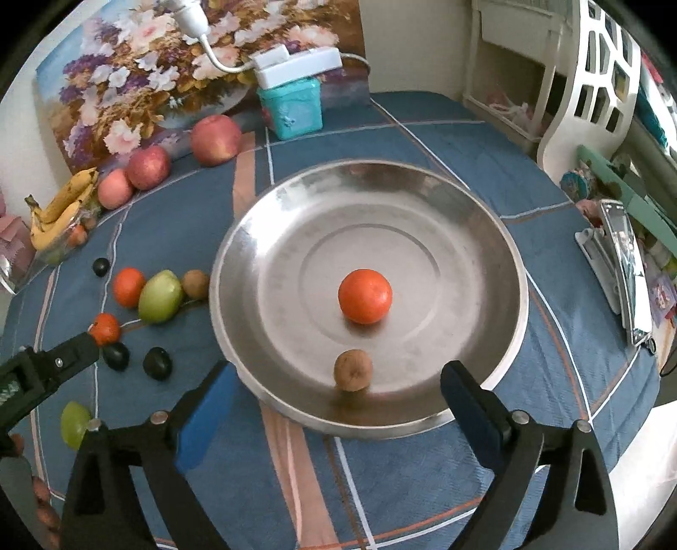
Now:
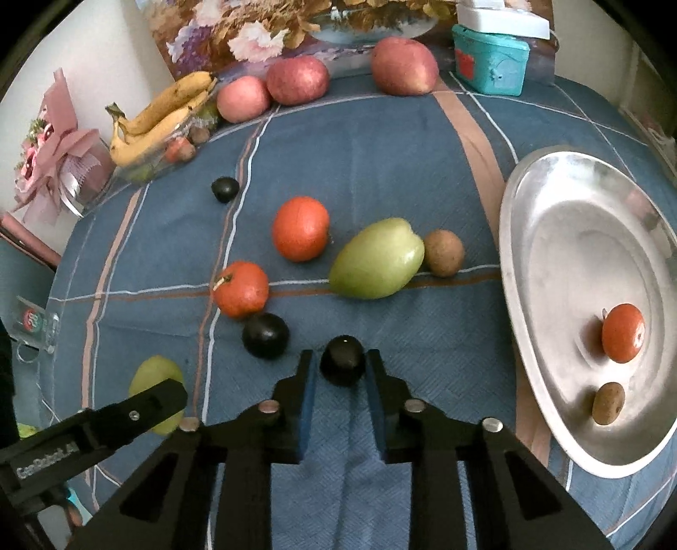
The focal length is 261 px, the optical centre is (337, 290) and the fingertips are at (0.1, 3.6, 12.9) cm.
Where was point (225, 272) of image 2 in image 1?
[94, 321]
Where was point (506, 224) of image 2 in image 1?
[220, 258]
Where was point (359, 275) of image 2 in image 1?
[147, 309]
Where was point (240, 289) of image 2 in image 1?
[101, 329]
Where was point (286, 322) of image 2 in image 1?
[126, 346]
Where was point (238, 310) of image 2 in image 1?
[102, 343]
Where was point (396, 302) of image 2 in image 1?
[177, 322]
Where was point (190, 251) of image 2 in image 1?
[83, 315]
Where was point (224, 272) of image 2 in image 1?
[94, 321]
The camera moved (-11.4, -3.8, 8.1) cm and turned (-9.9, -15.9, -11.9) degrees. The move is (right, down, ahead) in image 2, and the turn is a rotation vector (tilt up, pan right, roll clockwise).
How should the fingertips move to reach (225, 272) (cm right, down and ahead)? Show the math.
In image 1: (94, 321)
Lens distortion: too large to triangulate
Depth ~ 15.2 cm
Right of the camera ~ -7.0 cm
Down from the camera ~ -1.2 cm
Offset = (right, down, depth) - fingertips = (-7.0, -1.2, 15.2) - (0.1, 3.6, 12.9) = (-7.1, -4.8, 2.3) cm
If I closed now, would that point be between the fingertips? no
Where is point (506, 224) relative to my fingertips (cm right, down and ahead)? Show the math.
In image 1: (220, 258)
Lens distortion: too large to triangulate
Depth ~ 11.3 cm
Right of the camera ~ 8.9 cm
Down from the camera ~ -3.5 cm
Offset = (right, down, depth) - fingertips = (8.9, -3.5, 11.3) - (0.1, 3.6, 12.9) = (8.8, -7.1, -1.6) cm
If I closed now, would that point be between the fingertips? no
